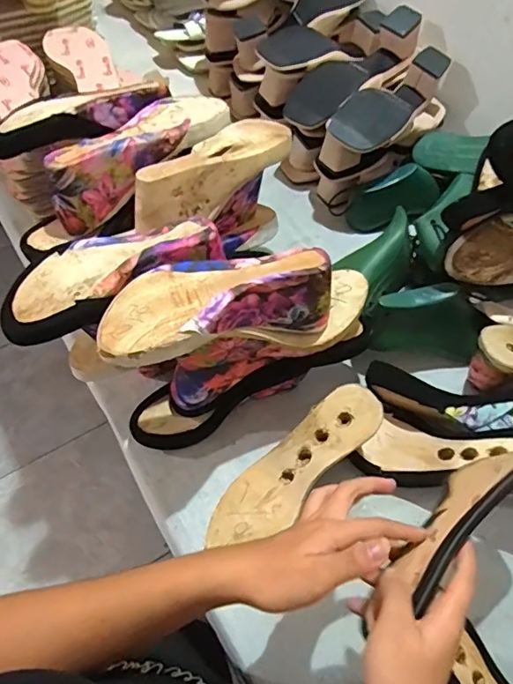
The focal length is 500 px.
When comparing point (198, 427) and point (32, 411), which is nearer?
point (198, 427)

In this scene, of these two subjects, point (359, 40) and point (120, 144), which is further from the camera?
point (359, 40)

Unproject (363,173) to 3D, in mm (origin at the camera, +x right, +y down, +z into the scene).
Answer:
(165, -260, 775)

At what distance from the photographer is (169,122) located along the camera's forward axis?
22.78 inches

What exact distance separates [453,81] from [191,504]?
75.6 cm

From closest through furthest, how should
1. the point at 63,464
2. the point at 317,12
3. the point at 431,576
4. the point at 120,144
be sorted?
the point at 431,576 → the point at 120,144 → the point at 317,12 → the point at 63,464

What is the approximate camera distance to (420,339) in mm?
641

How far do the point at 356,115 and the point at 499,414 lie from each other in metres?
0.444

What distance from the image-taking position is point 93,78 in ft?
2.349

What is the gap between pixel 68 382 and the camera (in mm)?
1594

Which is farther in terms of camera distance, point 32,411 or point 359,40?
point 32,411

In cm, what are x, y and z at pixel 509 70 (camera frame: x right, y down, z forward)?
(35.3, -38.0, 70.4)

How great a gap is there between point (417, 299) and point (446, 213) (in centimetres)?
10.3

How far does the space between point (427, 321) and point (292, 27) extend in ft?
1.871

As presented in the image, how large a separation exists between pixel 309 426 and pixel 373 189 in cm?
40.4

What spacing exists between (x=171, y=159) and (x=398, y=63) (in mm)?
445

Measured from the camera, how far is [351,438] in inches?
20.23

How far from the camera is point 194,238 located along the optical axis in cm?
49.4

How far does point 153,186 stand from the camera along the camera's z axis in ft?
1.791

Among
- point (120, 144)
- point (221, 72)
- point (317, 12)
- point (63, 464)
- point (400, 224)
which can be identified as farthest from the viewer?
point (63, 464)

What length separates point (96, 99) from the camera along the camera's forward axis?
601mm

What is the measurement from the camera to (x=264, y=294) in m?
0.468

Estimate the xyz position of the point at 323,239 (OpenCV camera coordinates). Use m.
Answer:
(0.109, -0.166, 0.812)
